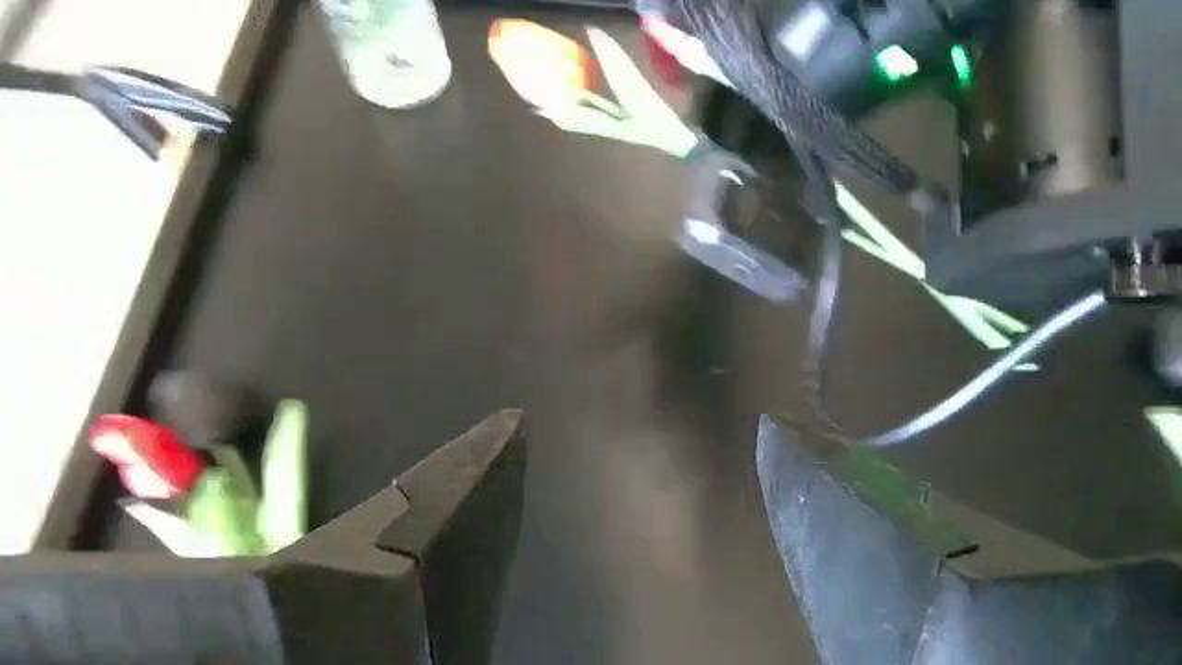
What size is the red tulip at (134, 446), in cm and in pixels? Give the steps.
Real size ≈ 5.5 cm
Opposite edges: (102, 416), (183, 491)
Size in the image = √((183 - 102)² + (491 - 416)²) = 110 px
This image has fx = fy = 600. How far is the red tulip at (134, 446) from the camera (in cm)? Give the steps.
Distance = focal length × real size / size in the image = 600 × 5.5 / 110 = 30.0 cm
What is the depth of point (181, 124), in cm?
38.7
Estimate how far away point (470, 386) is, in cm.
34.7
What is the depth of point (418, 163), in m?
0.400
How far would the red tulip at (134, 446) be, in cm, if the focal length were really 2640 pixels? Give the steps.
Distance = focal length × real size / size in the image = 2640 × 5.5 / 110 = 132.0 cm
